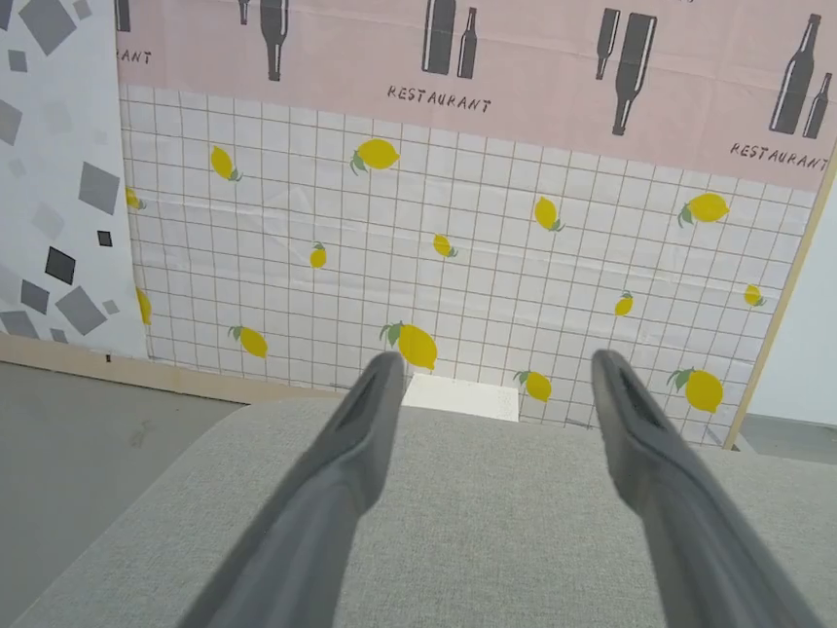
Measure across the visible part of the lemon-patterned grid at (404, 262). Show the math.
Actual size ≈ 126.2 cm
Opposite edges: (131, 220), (770, 319)
Size in the image = √((770 − 131)² + (319 − 220)²) = 647 px
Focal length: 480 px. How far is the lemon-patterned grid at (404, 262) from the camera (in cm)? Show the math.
Distance from the camera = focal length × actual size ÷ size in the image = 480 × 126.2 ÷ 647 = 93.6 cm
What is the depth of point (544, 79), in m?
0.799
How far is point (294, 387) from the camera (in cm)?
104.5
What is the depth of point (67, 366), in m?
1.070
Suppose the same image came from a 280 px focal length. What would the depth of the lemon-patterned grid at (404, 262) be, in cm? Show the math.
Distance from the camera = focal length × actual size ÷ size in the image = 280 × 126.2 ÷ 647 = 54.6 cm
